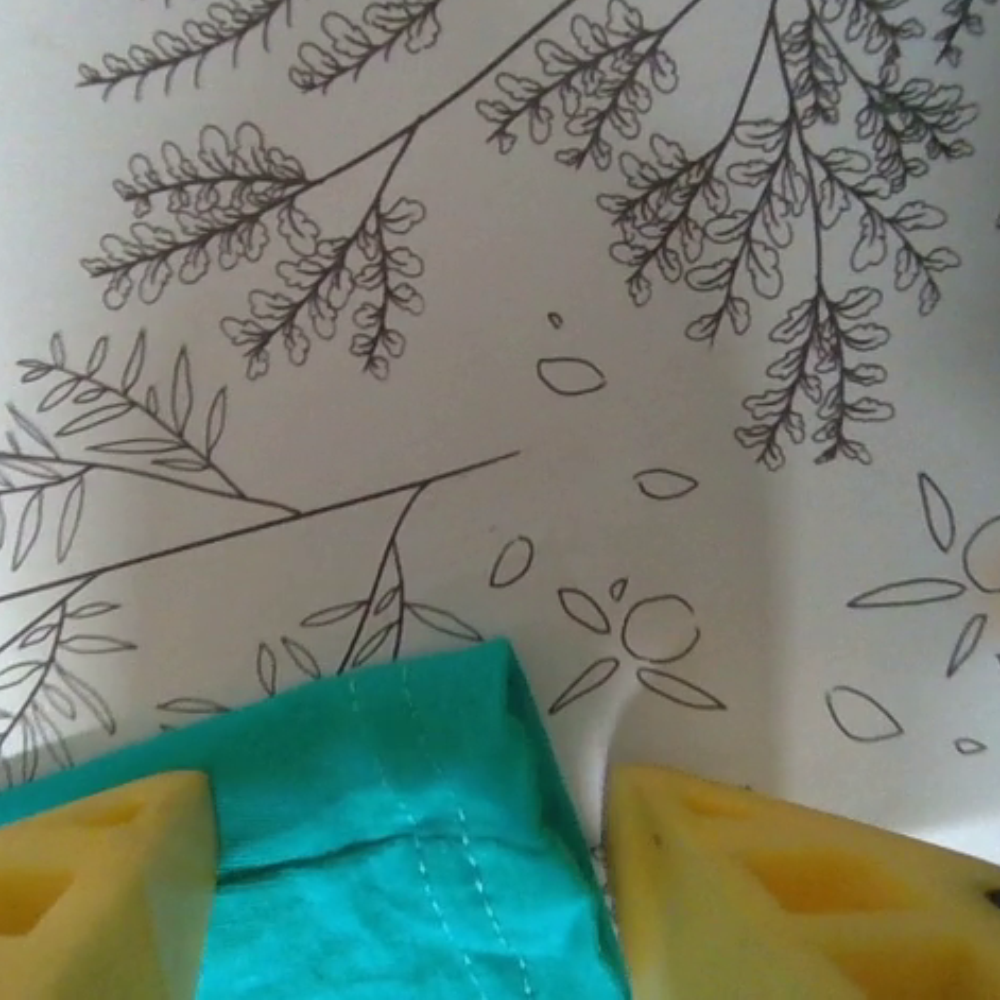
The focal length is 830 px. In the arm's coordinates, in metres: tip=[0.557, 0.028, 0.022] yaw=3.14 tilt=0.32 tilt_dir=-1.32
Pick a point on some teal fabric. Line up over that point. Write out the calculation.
Teal fabric: pixel (406, 852)
Going straight down, the gripper lands at: (411, 805)
Gap right in the image ≈ -0.001 m
Gap up in the image ≈ -0.004 m
Image right, in the arm's axes = (cos(yaw), sin(yaw)) = (cos(3.14), sin(3.14)) = (-1.000, 0.002)
Image up, in the arm's axes = (-sin(yaw), cos(yaw)) = (-0.002, -1.000)
Move = gap right × image right + gap up × image up = -0.001 × (-1.000, 0.002) + (-0.004) × (-0.002, -1.000) = (0.001, 0.004) m
Target = tip + move = (0.557, 0.028) + (0.001, 0.004) = (0.558, 0.032) m
Distance to move = √(0.001² + 0.004²) = 0.004 m
Lined up before moving (within 0.02 m)? 0.004 < 0.02, so yes
